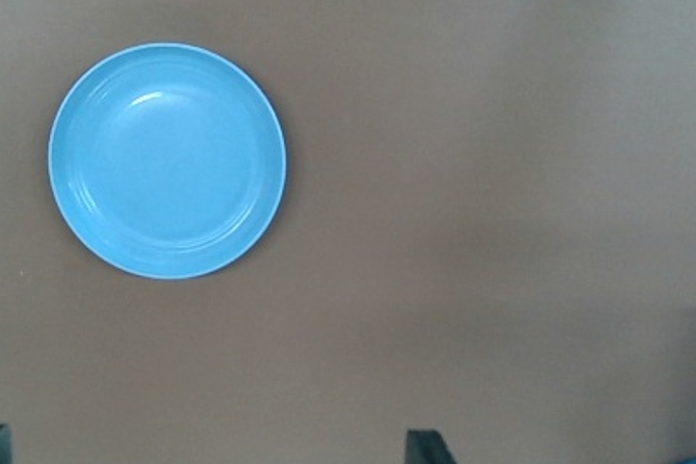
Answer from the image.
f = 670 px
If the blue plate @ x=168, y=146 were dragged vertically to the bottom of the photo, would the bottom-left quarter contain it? Yes
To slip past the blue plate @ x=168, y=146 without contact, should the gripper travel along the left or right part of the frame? Right
